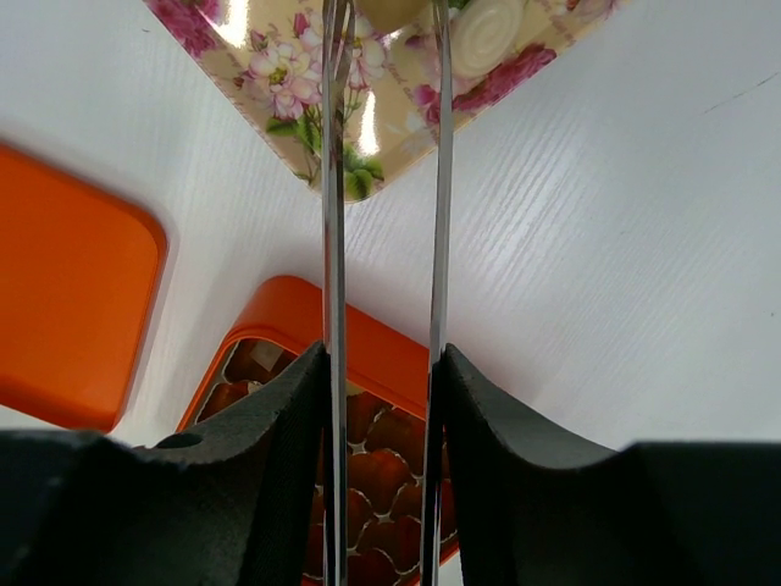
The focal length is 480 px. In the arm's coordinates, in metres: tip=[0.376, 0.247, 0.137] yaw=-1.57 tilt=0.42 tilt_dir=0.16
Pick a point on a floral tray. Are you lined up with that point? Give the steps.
Floral tray: pixel (259, 48)
Where the gripper would land: (403, 229)
Offset right in the picture ~ -0.067 m
Offset up in the picture ~ 0.085 m
Picture right, in the arm's axes = (cos(yaw), sin(yaw)) = (cos(-1.57), sin(-1.57)) = (0.001, -1.000)
Picture up, in the arm's axes = (-sin(yaw), cos(yaw)) = (1.000, 0.001)
Move = offset right * picture right + offset up * picture up = -0.067 * (0.001, -1.000) + 0.085 * (1.000, 0.001) = (0.085, 0.067) m
Goal = tip + move = (0.376, 0.247) + (0.085, 0.067) = (0.461, 0.314) m
Length of the move = sqrt(0.085**2 + 0.067**2) = 0.108 m
Lined up (within 0.02 m)? 0.108 >= 0.02, so no
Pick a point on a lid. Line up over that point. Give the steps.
Lid: pixel (82, 253)
Where the gripper would land: (403, 229)
Offset right in the picture ~ -0.187 m
Offset up in the picture ~ -0.022 m
Picture right, in the arm's axes = (cos(yaw), sin(yaw)) = (cos(-1.57), sin(-1.57)) = (0.001, -1.000)
Picture up, in the arm's axes = (-sin(yaw), cos(yaw)) = (1.000, 0.001)
Move = offset right * picture right + offset up * picture up = -0.187 * (0.001, -1.000) + (-0.022) * (1.000, 0.001) = (-0.022, 0.187) m
Goal = tip + move = (0.376, 0.247) + (-0.022, 0.187) = (0.354, 0.434) m
Length of the move = sqrt((-0.022)**2 + 0.187**2) = 0.188 m
Lined up to begin with (within 0.02 m)? 0.188 >= 0.02, so no
